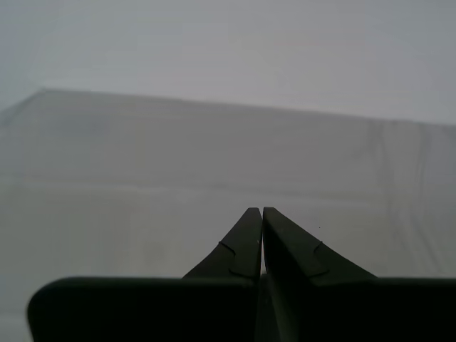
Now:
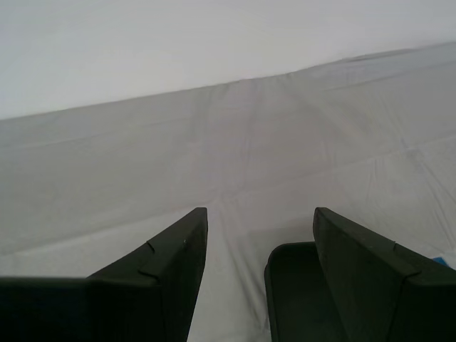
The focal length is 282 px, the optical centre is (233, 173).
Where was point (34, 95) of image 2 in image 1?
[256, 88]
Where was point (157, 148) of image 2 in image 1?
[344, 150]
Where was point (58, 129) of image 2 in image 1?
[261, 117]
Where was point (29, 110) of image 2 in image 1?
[243, 100]
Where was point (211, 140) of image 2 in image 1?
[392, 155]
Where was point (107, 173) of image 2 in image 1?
[302, 156]
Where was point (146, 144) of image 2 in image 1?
[334, 144]
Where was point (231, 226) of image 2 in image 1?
[419, 227]
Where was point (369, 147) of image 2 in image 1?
out of view
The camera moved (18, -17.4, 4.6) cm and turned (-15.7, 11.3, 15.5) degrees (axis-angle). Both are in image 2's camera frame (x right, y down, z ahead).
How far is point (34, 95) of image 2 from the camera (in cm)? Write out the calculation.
Same point in image 1: (256, 88)
Lens distortion: small
Corrected for the turn = (256, 88) rotated by (15.7, -11.3, -15.5) degrees = (161, -3)
Parallax in x = 161 - 34 = 127 px
Pixels from centre = 161 - 233 = -72 px
Depth = (focal length * move right - pixels from centre * move ahead) / parallax = (282 * 18 - (-72) * 4.6) / 127 = (5076 - (-331.2)) / 127 = 5407.2 / 127 = 42.6 cm
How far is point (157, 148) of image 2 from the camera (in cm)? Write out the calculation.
Same point in image 1: (344, 150)
Lens distortion: small
Corrected for the turn = (344, 150) rotated by (15.7, -11.3, -15.5) degrees = (269, 50)
Parallax in x = 269 - 157 = 112 px
Pixels from centre = 269 - 233 = 36 px
Depth = (focal length * move right - pixels from centre * move ahead) / parallax = (282 * 18 - 36 * 4.6) / 112 = (5076 - 165.6) / 112 = 4910.4 / 112 = 43.8 cm
